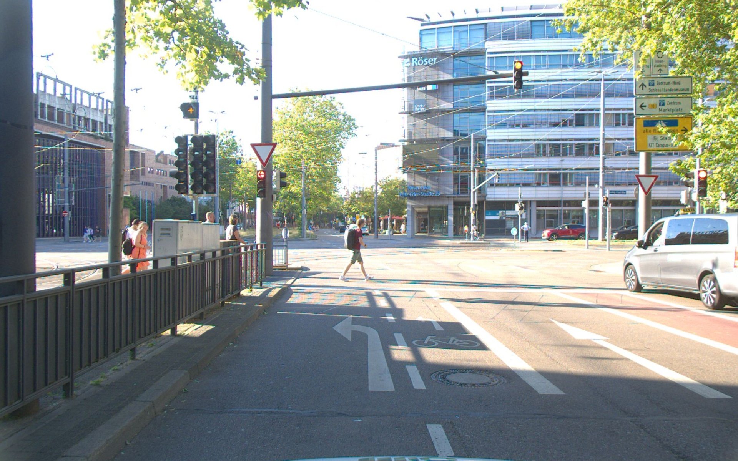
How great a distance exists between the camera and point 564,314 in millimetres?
11116

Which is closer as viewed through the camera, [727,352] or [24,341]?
[24,341]

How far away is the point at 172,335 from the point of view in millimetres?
7743

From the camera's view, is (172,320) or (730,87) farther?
(730,87)

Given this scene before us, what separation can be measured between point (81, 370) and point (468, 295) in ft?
33.0

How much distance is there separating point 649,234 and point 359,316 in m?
8.55

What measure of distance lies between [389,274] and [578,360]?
12.7m

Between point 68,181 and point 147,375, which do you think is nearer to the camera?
point 147,375

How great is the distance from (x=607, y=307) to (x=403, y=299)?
4.08m

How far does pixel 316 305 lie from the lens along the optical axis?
1192 centimetres

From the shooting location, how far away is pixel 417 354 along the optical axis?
7424 millimetres

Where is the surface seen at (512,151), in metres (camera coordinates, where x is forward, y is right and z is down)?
(72.35, 16.06, -8.38)

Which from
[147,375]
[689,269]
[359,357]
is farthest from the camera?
[689,269]

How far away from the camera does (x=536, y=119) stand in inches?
2837

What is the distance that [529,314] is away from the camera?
439 inches

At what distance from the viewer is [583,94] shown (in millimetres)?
71663

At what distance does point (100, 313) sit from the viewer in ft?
17.9

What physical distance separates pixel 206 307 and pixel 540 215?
237 ft

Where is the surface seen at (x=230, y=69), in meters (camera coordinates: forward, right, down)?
(10.79, -2.52, -2.60)

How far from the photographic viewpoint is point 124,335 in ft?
19.8

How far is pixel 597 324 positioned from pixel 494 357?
3487 mm

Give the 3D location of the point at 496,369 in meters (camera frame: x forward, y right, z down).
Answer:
(6.83, 1.33, 1.50)

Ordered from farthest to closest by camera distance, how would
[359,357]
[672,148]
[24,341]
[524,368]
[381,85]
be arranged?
[672,148]
[381,85]
[359,357]
[524,368]
[24,341]
